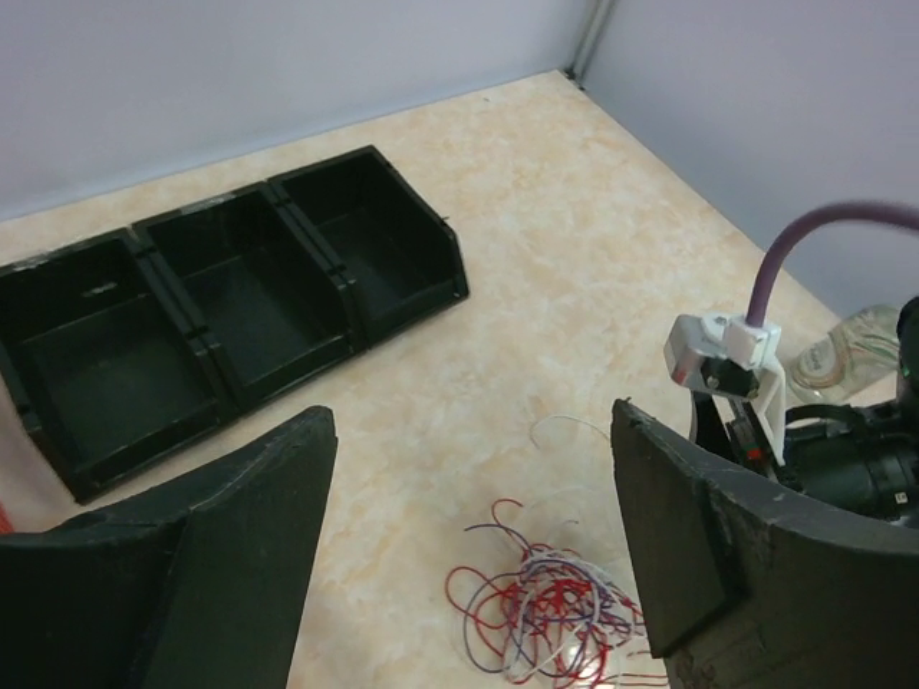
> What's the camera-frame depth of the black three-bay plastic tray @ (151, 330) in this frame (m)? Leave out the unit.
0.490
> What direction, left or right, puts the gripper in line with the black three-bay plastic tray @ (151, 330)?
left
